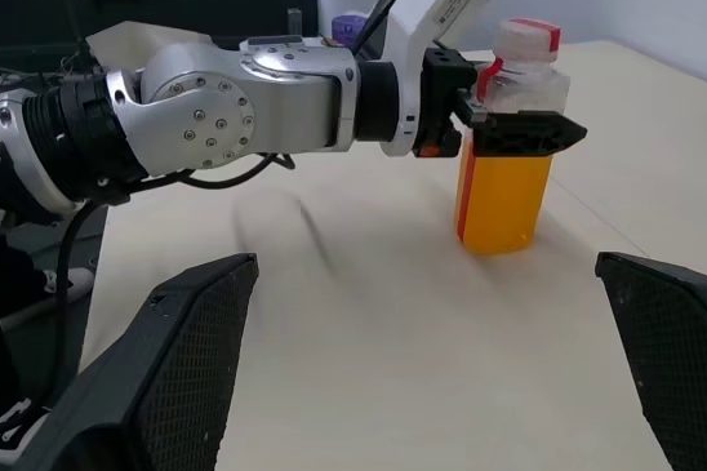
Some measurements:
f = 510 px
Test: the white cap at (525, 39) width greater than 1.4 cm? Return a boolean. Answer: True
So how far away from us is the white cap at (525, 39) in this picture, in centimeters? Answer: Approx. 28.8 cm.
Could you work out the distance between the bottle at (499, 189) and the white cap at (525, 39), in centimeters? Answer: Approx. 9.7 cm.
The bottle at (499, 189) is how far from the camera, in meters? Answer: Approx. 0.339 m.
